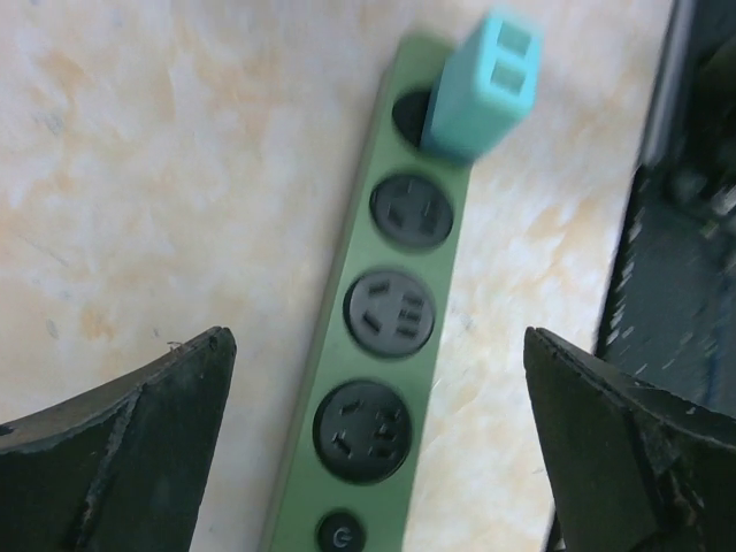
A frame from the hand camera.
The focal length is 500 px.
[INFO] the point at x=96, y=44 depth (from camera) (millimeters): 221
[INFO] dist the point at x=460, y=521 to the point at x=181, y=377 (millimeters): 149
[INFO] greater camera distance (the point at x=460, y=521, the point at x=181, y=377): point at x=460, y=521
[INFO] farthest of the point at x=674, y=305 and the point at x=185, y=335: point at x=674, y=305
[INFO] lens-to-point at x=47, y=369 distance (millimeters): 183
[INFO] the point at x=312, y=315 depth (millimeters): 214
